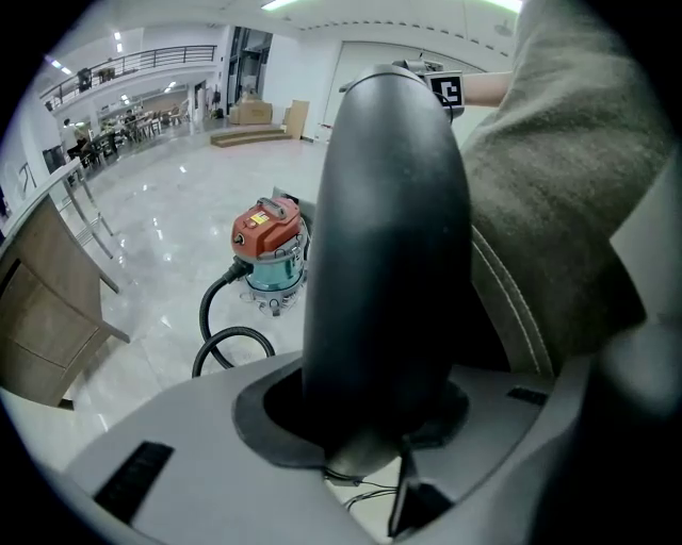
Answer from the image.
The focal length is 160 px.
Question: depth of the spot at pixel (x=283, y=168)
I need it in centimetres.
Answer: Approximately 192.9 cm

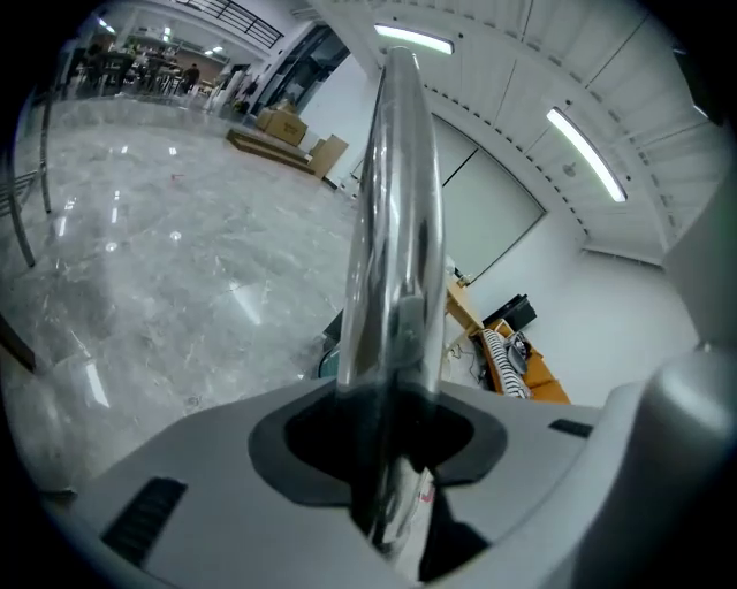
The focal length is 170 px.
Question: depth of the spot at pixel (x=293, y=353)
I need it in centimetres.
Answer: Approximately 67.2 cm

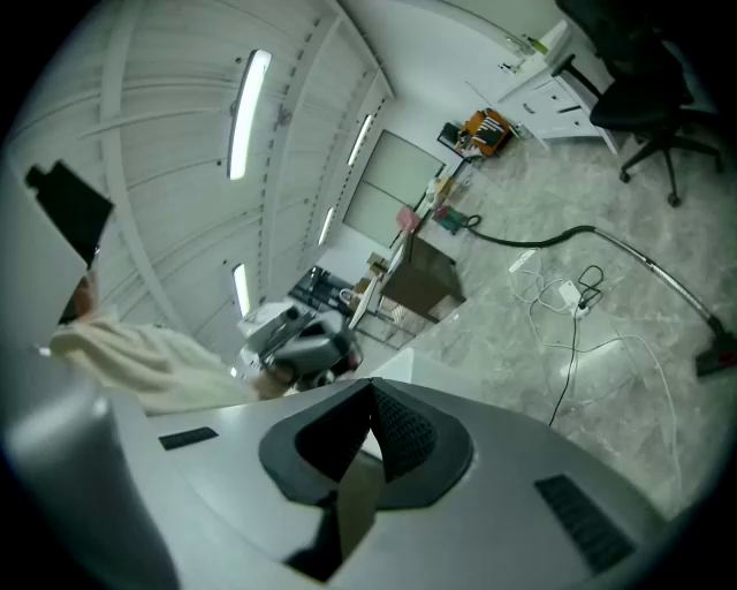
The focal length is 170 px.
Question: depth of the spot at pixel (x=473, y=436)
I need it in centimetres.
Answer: Approximately 5.5 cm

